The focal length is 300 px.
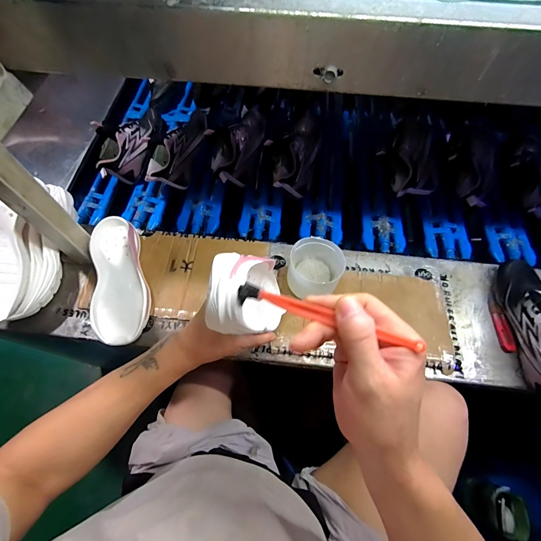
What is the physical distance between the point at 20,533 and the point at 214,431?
29.3 centimetres

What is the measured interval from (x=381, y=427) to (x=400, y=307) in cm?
39.2

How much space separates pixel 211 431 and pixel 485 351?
20.05 inches

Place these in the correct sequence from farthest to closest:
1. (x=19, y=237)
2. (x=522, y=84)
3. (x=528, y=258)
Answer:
(x=528, y=258) → (x=19, y=237) → (x=522, y=84)

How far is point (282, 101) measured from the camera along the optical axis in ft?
2.826

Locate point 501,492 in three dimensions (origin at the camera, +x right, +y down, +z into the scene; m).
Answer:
(0.542, 0.520, 0.696)

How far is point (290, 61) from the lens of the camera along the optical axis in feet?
1.103

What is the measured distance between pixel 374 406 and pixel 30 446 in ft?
1.187

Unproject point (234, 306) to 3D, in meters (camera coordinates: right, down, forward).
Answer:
(-0.032, 0.032, 0.262)

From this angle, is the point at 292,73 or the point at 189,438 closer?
the point at 292,73

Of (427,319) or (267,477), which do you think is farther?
(427,319)

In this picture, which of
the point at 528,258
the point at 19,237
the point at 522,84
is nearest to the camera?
the point at 522,84

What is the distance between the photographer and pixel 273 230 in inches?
26.39

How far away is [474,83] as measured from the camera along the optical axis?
338 millimetres

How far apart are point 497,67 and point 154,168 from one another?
0.629 meters

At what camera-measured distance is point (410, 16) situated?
0.292 m

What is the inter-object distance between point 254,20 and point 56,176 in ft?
2.006

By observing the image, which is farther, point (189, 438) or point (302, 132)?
point (302, 132)

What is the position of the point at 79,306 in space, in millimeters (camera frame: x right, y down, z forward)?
(-350, 66, 547)

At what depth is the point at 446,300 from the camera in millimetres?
559

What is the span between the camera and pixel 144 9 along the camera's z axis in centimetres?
30.6

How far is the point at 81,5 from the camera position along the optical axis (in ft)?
1.017

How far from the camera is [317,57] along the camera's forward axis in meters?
0.331
